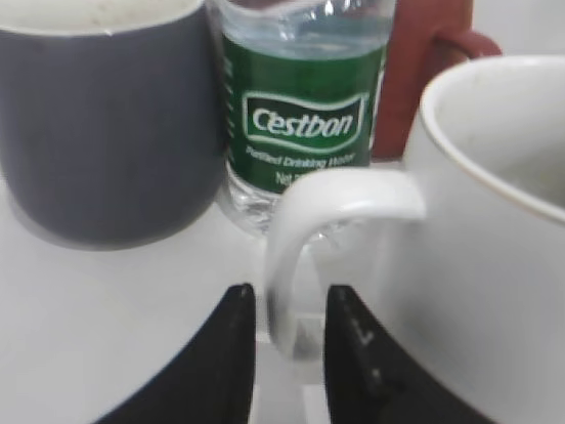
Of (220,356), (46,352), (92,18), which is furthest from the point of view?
(92,18)

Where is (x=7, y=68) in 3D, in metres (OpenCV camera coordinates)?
(-0.084, -0.044, 0.153)

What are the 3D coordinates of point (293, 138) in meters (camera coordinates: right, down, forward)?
(0.004, -0.025, 0.170)

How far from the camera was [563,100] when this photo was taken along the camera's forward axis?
138mm

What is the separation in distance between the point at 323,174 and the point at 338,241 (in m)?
0.095

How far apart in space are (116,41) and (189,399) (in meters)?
0.115

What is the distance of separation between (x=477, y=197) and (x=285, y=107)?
0.281 ft

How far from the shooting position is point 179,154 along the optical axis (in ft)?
0.596

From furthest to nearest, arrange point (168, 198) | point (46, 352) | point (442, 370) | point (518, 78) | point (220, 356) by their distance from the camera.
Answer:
point (168, 198)
point (46, 352)
point (518, 78)
point (442, 370)
point (220, 356)

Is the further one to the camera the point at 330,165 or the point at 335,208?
the point at 330,165

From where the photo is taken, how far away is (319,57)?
0.154m

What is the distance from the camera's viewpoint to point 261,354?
160 millimetres

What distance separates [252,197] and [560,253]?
4.92 inches

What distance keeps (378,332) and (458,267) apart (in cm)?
2.1

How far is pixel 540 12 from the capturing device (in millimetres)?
359

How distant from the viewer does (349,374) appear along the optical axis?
0.294ft

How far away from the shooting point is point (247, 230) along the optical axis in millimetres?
207

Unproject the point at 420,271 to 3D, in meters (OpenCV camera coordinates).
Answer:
(0.030, 0.013, 0.109)

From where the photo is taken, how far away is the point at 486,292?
9.6 cm

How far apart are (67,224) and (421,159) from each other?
13.6 centimetres

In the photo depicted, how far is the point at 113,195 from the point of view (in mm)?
177

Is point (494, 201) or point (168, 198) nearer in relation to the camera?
point (494, 201)

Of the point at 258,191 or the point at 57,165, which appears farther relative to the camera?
the point at 258,191
